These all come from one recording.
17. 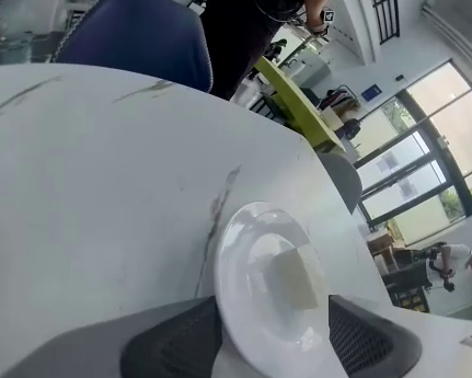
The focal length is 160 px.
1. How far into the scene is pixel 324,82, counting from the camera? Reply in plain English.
Close to 3.45 m.
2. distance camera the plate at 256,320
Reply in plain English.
0.09 m or so.
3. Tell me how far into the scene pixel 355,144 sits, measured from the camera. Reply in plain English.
It's roughly 3.29 m from the lens.
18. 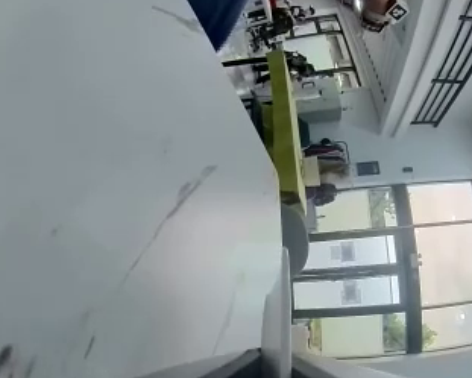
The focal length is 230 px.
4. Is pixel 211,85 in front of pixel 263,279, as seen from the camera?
Yes
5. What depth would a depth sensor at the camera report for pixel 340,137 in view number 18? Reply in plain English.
About 4.23 m.
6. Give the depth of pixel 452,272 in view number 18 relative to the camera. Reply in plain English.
I'd estimate 2.88 m.
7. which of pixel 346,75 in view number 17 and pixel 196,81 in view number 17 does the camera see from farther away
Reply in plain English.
Pixel 346,75 in view number 17 is deeper.
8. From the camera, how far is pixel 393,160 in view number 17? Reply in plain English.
That's 2.70 m.
